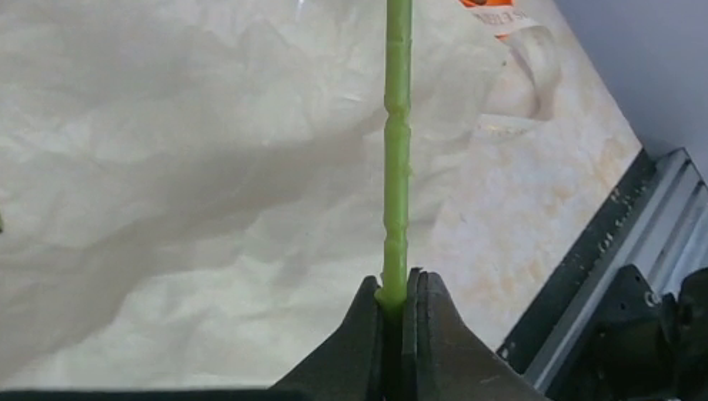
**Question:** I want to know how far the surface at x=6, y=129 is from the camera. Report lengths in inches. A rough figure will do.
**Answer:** 12 in

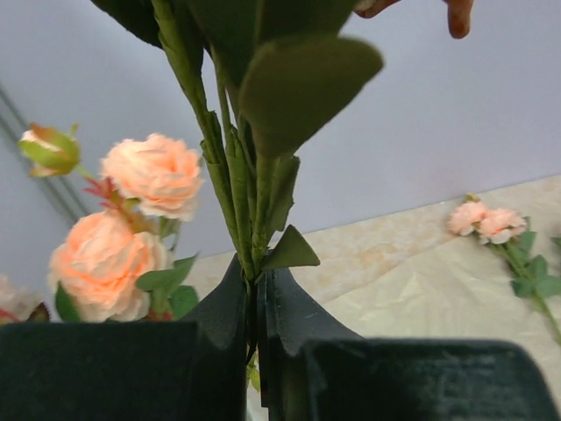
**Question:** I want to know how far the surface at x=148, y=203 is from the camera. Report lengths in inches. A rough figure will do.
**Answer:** 8 in

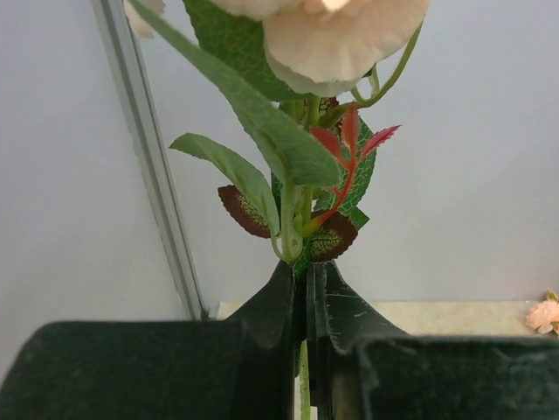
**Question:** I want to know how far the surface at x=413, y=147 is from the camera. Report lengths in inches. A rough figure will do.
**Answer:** 21 in

